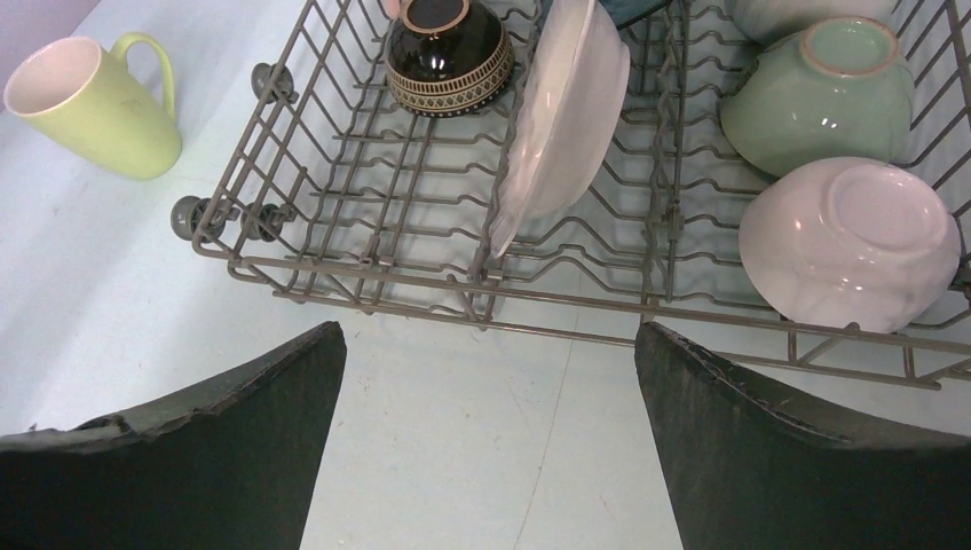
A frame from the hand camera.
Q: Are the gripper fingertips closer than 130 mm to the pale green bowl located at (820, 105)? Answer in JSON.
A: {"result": false}
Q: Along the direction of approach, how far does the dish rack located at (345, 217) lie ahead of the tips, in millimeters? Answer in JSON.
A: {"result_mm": 207}
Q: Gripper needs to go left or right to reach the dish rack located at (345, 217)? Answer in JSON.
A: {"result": "left"}
